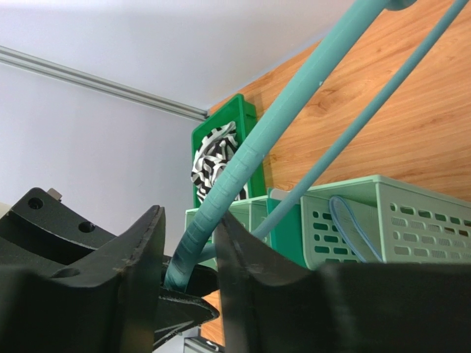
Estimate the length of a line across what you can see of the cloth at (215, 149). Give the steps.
Real span ~ 21.7 cm
Endpoints: (193, 184), (234, 122)
Span in the image = sqrt((234 - 193)**2 + (184 - 122)**2) = 74 px
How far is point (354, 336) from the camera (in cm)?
3.0
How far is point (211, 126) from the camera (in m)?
0.954
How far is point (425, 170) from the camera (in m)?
0.479
